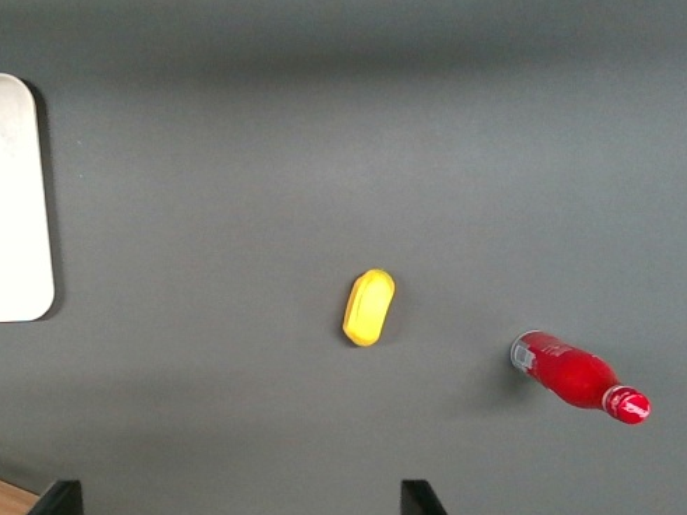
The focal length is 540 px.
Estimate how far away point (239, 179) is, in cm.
58.1
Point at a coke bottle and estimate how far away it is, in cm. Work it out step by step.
Location: (575, 374)
Opposite edges: (569, 401), (592, 355)
Size in pixels = √((592 − 569)² + (401 − 355)²) = 51 px
Physical size ≈ 4.8 cm
Distance from the camera = focal length × physical size / size in pixels = 540 × 4.8 / 51 = 50.8 cm
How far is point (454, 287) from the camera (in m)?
0.598
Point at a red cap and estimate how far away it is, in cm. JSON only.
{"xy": [624, 403], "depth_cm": 43.2}
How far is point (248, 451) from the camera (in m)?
0.628
